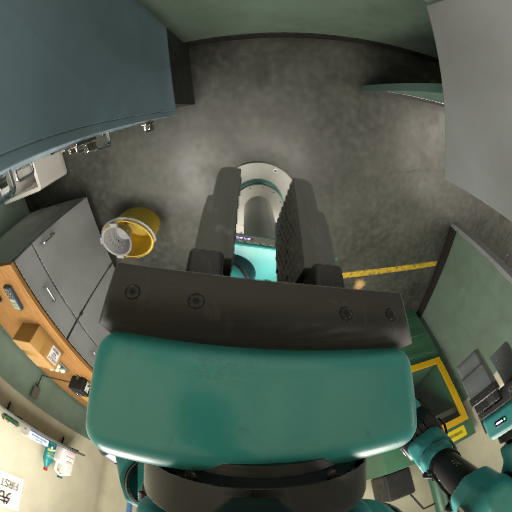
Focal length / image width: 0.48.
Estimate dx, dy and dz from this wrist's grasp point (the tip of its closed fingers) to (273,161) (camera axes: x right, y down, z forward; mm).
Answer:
(107, -558, 1330)

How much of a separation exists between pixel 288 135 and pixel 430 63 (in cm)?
120.7

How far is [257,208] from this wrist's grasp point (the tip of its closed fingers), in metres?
1.183

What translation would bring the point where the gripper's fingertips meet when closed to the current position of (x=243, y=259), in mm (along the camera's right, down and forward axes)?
(-45, 41, 718)

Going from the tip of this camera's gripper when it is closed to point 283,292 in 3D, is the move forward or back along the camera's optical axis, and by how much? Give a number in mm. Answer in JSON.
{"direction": "back", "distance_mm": 59}

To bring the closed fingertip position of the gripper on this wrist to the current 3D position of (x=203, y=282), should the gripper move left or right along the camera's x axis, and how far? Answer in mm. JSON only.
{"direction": "left", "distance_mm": 17}

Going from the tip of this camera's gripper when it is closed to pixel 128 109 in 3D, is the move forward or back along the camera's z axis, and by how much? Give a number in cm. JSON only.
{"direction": "forward", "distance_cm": 35.5}

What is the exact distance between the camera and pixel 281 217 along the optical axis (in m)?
0.127

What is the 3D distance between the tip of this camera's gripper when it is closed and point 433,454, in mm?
512

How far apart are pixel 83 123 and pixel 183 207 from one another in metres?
1.302

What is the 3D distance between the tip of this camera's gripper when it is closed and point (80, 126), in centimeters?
41.2

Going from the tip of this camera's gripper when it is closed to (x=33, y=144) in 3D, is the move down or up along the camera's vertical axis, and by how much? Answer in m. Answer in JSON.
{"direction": "up", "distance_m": 0.122}

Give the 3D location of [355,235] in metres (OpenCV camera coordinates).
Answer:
(0.763, -0.157, 1.785)

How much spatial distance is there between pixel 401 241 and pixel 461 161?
158.9cm

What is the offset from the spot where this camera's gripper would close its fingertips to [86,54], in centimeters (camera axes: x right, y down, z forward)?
(-32.4, -35.3, 14.8)

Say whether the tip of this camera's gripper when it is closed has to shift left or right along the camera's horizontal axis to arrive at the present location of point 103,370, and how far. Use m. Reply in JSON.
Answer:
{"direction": "left", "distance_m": 0.039}

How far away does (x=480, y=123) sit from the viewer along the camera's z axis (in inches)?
12.30

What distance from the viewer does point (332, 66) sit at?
3.643 ft

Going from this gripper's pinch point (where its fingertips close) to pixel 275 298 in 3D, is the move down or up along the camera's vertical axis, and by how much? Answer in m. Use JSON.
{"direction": "down", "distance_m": 0.041}

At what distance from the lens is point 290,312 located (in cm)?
6.6
